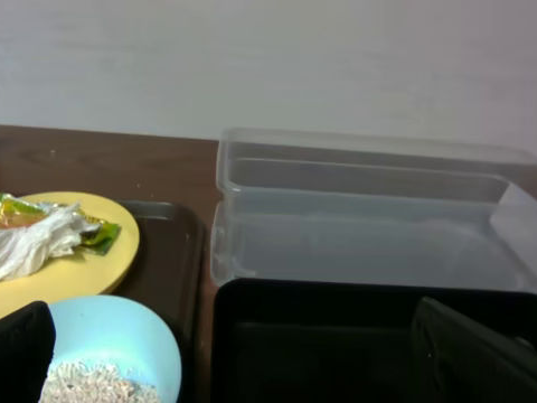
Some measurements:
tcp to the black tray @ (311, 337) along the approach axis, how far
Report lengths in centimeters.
14.2
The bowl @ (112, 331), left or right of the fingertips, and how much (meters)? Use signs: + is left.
0.079
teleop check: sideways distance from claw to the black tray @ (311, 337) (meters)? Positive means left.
-0.067
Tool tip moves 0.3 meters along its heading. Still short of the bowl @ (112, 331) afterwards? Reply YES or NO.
NO
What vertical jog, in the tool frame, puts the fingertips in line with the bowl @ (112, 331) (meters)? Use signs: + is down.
0.117
